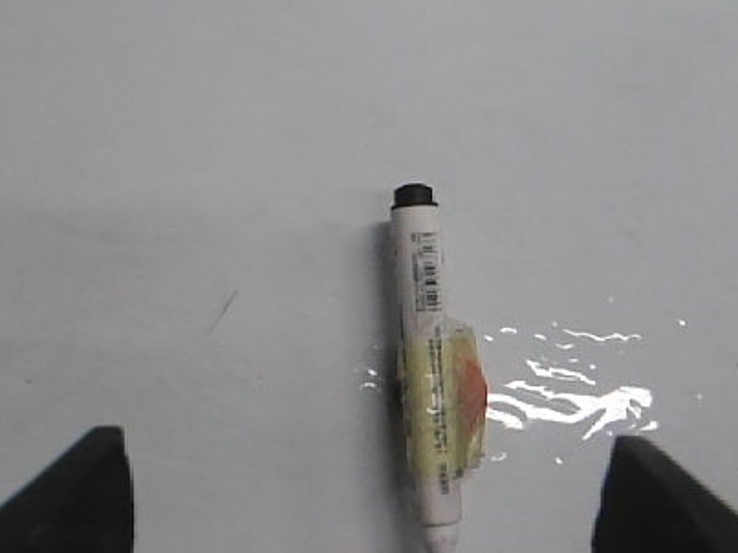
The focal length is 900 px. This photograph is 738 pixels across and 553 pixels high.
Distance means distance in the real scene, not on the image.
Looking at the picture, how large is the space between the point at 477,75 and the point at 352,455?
5.45 inches

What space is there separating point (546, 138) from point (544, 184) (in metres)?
0.016

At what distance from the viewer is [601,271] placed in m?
0.316

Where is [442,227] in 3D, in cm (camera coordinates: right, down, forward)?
(2.6, -1.7, 31.3)

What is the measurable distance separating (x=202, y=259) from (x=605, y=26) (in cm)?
16.5

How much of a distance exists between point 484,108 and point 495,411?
0.346 feet

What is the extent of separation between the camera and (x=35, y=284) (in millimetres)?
303

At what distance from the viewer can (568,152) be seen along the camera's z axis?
1.043ft

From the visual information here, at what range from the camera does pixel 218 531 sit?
302 mm

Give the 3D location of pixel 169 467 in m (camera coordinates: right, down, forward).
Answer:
(-0.066, 0.063, 0.303)

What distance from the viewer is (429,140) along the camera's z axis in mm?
315

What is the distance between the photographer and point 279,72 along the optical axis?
31.3 cm

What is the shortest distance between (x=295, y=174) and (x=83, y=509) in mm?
225

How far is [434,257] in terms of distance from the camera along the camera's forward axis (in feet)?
0.939

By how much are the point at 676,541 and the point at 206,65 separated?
10.06 inches

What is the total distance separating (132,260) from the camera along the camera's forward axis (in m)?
0.306

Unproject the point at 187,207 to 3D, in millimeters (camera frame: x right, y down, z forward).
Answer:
(-62, -24, 308)

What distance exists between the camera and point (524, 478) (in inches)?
12.21
